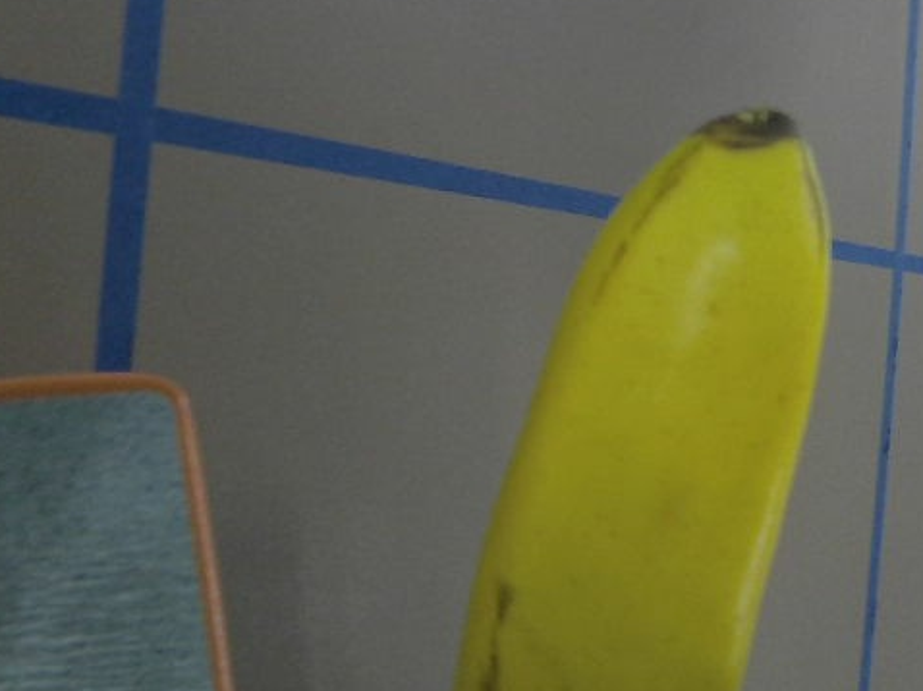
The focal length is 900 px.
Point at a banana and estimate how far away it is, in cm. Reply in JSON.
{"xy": [613, 610], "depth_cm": 11.3}
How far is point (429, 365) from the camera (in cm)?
30.7
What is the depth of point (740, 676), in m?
0.115
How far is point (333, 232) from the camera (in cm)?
28.2
